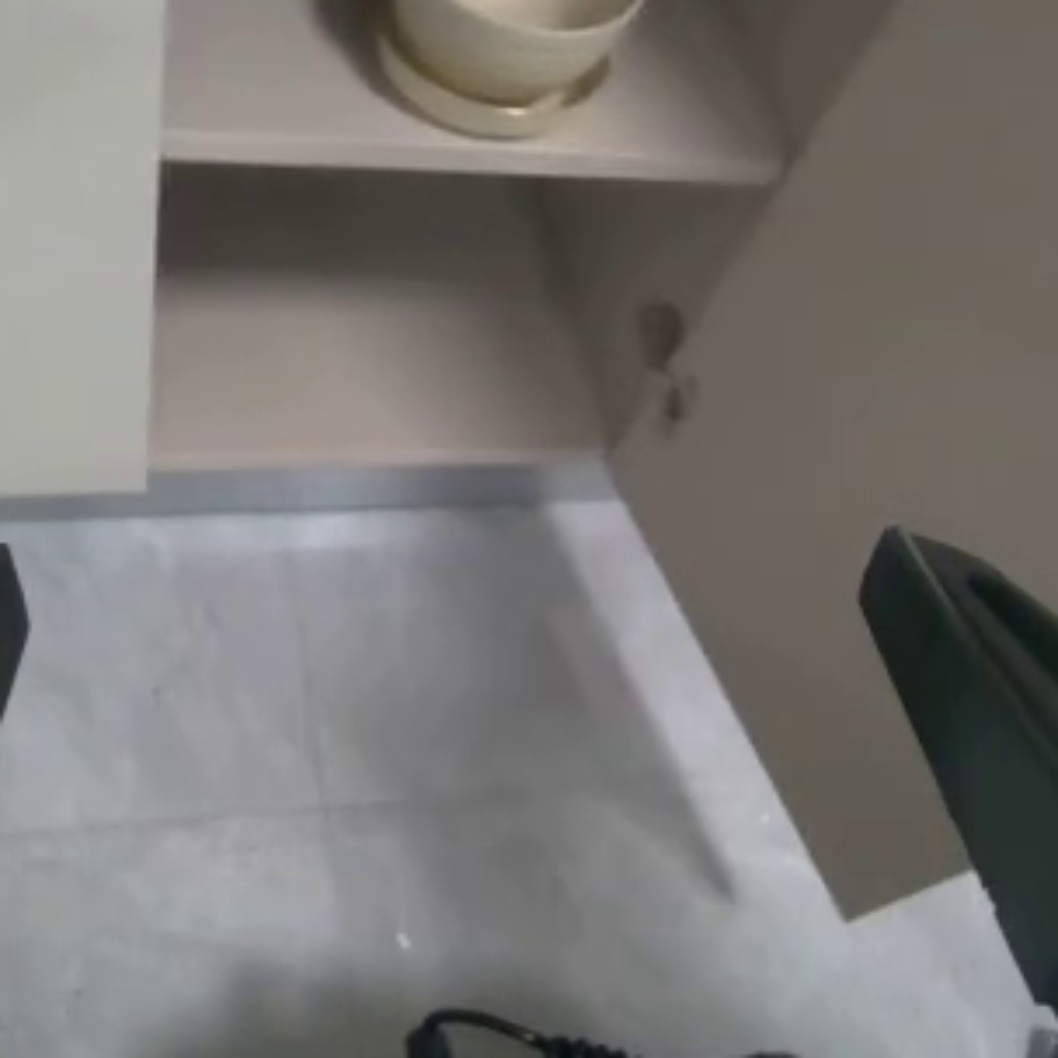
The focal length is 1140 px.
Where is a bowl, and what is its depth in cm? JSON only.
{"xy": [495, 53], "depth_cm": 59.2}
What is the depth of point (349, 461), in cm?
86.1
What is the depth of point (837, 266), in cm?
66.3
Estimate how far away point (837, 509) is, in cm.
69.9
